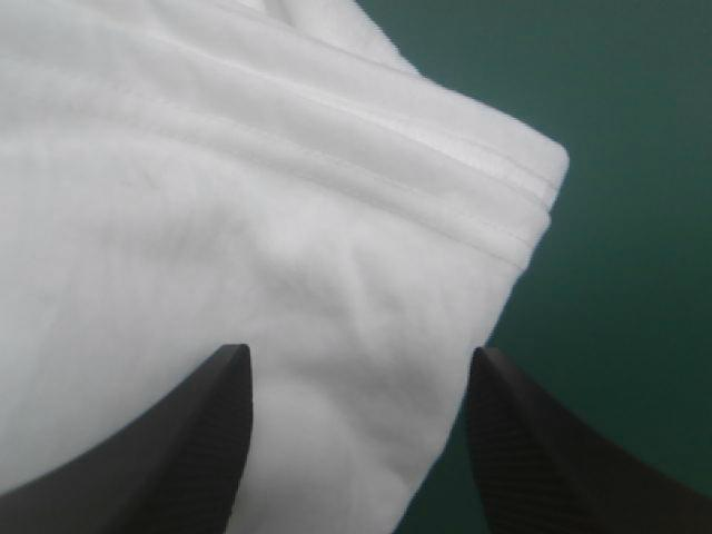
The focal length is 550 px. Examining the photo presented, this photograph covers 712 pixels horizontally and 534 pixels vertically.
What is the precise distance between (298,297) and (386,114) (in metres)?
0.057

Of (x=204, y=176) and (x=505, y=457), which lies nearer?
(x=505, y=457)

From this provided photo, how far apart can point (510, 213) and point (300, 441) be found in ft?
0.271

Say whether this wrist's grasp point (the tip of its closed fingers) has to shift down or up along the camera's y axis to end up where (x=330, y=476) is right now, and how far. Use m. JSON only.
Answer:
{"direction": "down", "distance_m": 0.027}

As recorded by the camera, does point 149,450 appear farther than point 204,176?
No

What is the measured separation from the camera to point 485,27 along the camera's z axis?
16.3 centimetres

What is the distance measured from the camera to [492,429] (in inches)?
4.11

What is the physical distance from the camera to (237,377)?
0.107 m

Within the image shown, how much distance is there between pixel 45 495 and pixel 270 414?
7.1cm

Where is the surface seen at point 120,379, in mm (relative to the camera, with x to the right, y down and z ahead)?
(-53, 31, 125)

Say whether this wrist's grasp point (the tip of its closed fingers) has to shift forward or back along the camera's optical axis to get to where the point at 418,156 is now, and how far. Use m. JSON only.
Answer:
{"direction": "forward", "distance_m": 0.027}

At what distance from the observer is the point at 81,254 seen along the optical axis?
4.98 inches

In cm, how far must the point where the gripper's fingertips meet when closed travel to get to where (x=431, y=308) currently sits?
3.2

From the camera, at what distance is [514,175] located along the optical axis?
0.157m

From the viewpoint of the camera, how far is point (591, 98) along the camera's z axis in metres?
0.164

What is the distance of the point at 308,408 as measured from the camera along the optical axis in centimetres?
13.8

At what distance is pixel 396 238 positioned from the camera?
0.148m

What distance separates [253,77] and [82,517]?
0.111 meters

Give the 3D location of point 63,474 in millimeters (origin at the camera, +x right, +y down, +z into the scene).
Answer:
(-37, 30, 71)

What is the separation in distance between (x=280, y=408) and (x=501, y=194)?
3.24 inches

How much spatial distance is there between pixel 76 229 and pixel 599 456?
4.50 inches

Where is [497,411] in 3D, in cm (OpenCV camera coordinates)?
(2.6, 3.1, 10.1)

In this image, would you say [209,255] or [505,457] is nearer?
[505,457]

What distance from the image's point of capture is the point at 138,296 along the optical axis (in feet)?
0.423

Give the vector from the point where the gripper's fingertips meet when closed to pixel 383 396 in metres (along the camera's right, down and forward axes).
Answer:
(0.006, 0.008, 0.021)
